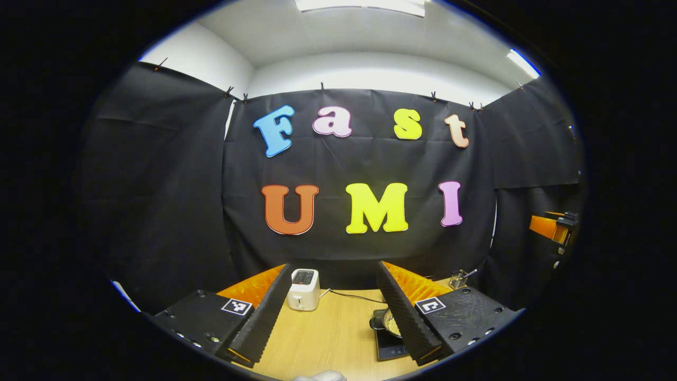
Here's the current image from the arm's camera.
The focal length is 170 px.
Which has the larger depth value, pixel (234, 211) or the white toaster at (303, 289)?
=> pixel (234, 211)
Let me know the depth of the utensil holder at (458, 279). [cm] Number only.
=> 53.9
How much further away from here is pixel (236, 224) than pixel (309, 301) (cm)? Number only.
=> 30.4
